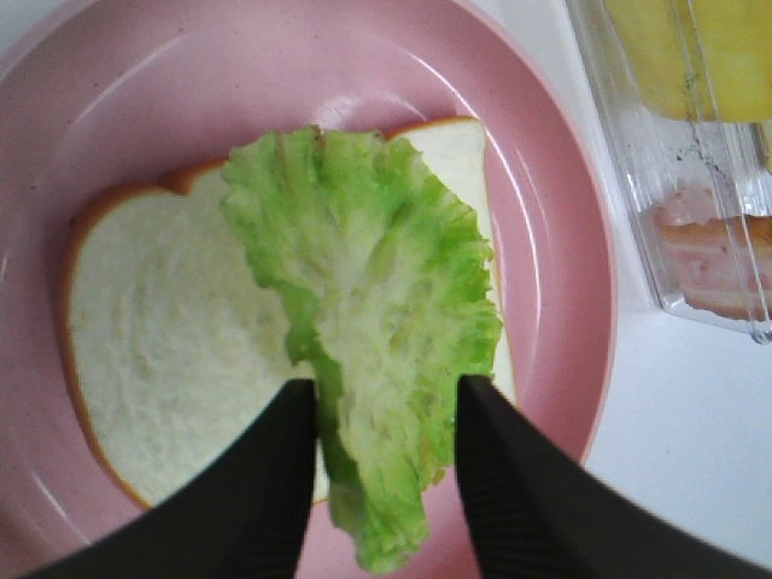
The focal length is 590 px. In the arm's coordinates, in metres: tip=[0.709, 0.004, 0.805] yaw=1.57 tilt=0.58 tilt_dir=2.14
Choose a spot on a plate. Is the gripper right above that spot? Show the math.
Plate: pixel (122, 91)
Going straight down, the gripper lands at: (299, 369)
Error right in the picture: about -0.041 m
Error up in the picture: about 0.072 m
Picture right, in the arm's axes = (cos(yaw), sin(yaw)) = (cos(1.57), sin(1.57)) = (0.001, 1.000)
Picture up, in the arm's axes = (-sin(yaw), cos(yaw)) = (-1.000, 0.001)
Move = error right * picture right + error up * picture up = -0.041 * (0.001, 1.000) + 0.072 * (-1.000, 0.001) = (-0.072, -0.041) m
Goal = tip + move = (0.709, 0.004) + (-0.072, -0.041) = (0.637, -0.037) m
Distance to move = sqrt((-0.072)^2 + (-0.041)^2) = 0.083 m
Lined up (within 0.02 m)? 0.083 >= 0.02, so no
